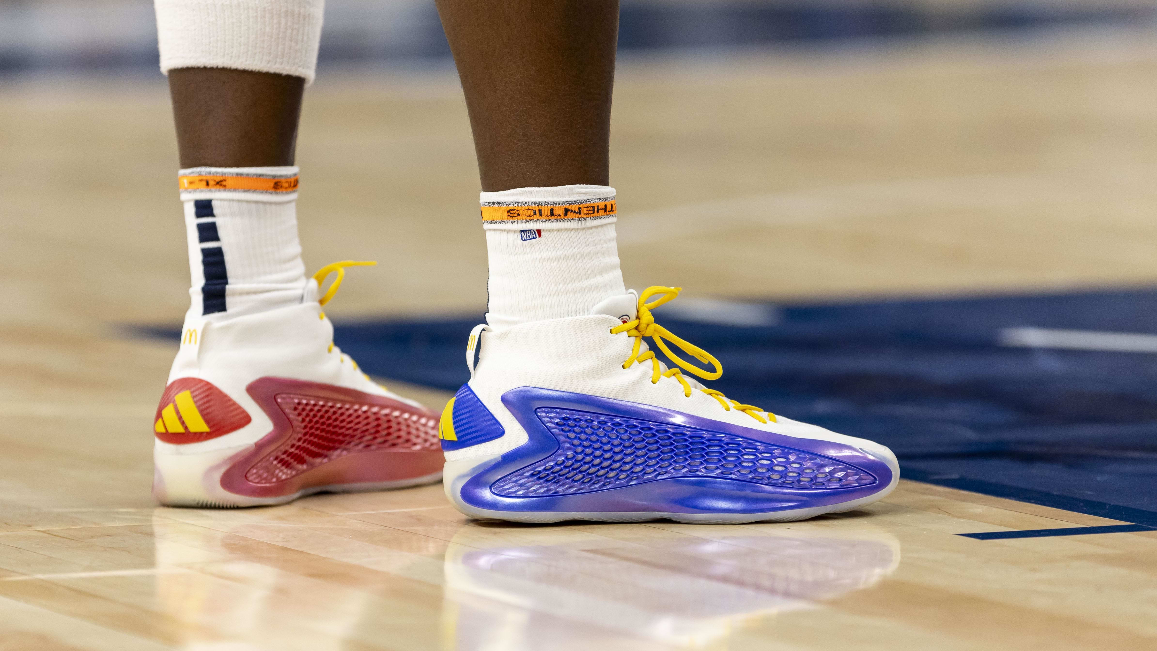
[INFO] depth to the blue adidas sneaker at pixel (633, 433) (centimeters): 170.0
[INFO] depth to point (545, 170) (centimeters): 167.9
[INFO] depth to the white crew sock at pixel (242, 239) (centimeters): 181.4
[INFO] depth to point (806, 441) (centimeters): 170.1
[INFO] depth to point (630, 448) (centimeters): 169.8
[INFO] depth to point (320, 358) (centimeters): 185.2
